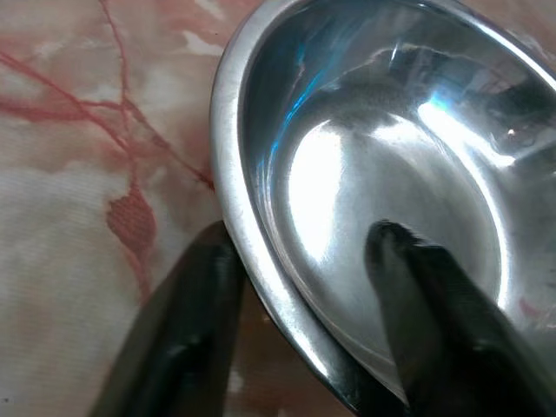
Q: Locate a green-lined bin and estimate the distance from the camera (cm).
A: I can't spot any green-lined bin.
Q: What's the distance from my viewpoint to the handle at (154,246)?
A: This photo doesn't show any handle.
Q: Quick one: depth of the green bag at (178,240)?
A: I can't tell, because I don't see any green bag.
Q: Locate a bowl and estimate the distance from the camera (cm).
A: (391,148), 16.4 centimeters
